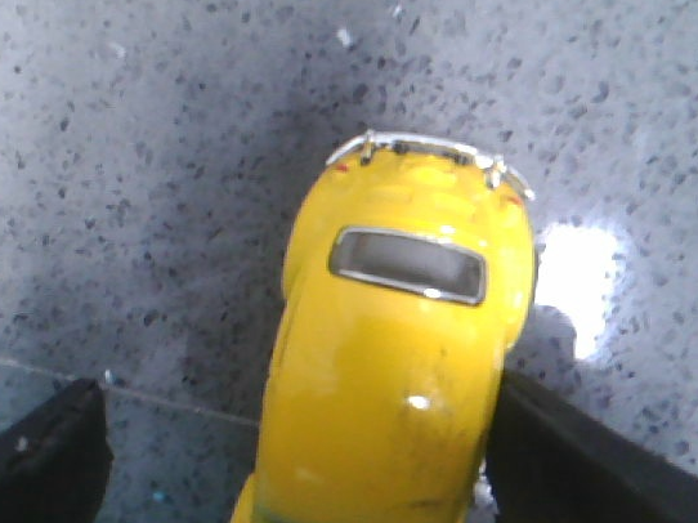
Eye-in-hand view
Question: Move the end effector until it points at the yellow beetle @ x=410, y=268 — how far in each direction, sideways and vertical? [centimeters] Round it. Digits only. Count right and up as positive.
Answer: 2, 4

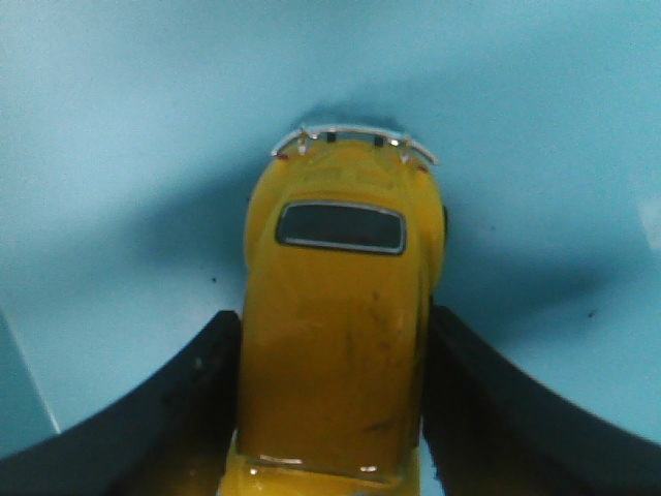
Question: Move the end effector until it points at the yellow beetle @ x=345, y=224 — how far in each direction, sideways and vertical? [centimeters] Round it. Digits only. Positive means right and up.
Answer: 0, 4

